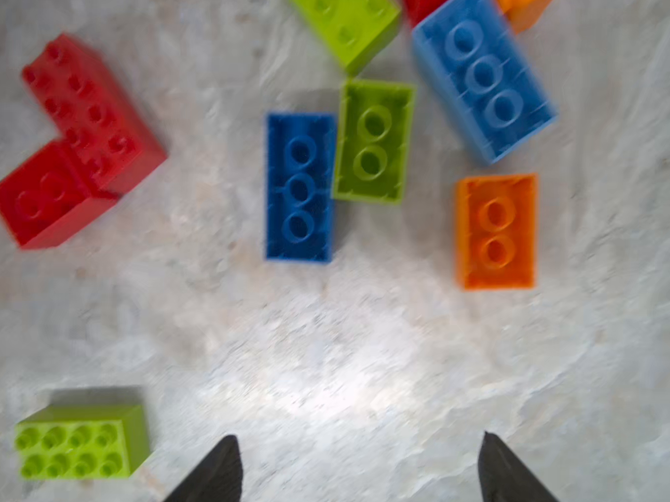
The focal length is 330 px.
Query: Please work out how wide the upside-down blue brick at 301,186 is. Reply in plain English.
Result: For the upside-down blue brick at 301,186, the width is 0.031 m.
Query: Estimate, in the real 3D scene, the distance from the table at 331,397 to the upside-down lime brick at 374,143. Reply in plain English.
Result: The actual distance between the table at 331,397 and the upside-down lime brick at 374,143 is close to 0.130 m.
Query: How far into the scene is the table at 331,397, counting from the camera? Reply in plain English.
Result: The table at 331,397 sits 0.189 m from the camera.
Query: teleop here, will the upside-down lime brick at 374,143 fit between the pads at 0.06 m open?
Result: yep
